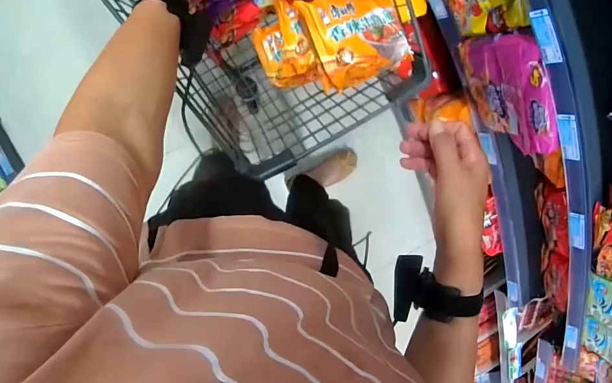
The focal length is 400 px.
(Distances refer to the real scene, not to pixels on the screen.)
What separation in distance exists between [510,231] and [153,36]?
3.190ft

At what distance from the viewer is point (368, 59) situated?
0.568 meters

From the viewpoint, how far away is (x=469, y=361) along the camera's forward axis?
0.365m

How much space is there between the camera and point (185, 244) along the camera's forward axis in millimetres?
394

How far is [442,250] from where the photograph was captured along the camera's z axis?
1.300 feet

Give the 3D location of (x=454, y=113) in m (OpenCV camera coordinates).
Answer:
(0.352, -0.164, 0.876)

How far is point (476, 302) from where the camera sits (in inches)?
14.86

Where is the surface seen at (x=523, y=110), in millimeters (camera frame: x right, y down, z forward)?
(378, -117, 599)

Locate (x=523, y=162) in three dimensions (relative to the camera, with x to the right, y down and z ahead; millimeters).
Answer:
(558, -51, 905)

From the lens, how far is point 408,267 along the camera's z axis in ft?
1.389

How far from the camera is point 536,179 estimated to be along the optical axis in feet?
3.060

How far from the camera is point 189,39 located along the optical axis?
1.407 feet

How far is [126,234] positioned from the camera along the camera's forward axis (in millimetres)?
215
